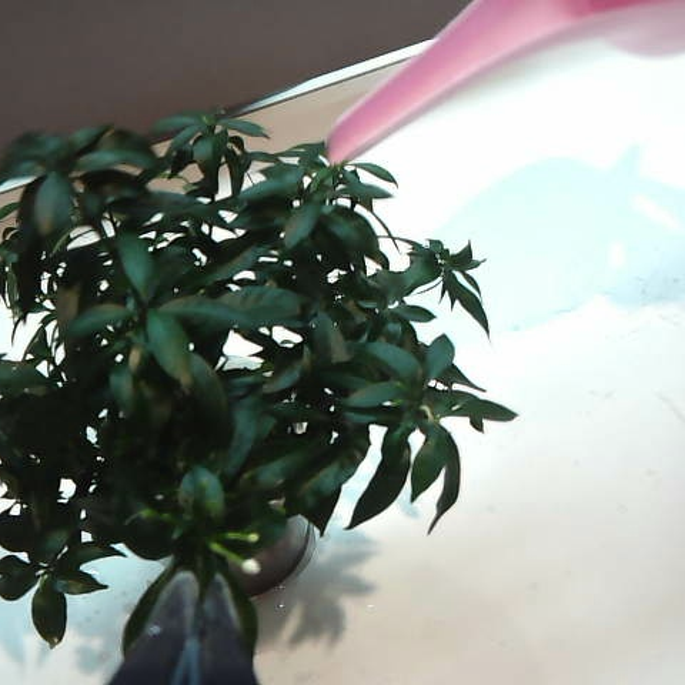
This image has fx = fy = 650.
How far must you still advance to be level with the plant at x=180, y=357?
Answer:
75 millimeters
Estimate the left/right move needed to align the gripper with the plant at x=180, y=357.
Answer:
12 millimeters to the left
